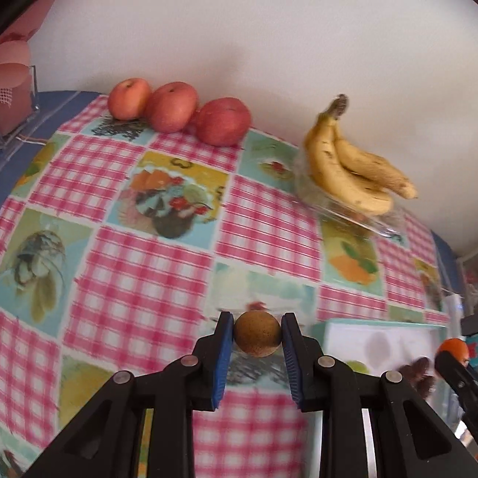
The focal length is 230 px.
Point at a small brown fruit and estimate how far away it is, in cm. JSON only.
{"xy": [257, 332], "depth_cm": 11.3}
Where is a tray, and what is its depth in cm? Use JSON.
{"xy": [379, 324], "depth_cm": 23.5}
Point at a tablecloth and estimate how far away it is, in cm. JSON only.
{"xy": [140, 272], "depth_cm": 18.7}
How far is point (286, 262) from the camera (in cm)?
24.3
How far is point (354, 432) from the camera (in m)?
0.04
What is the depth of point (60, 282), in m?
0.15
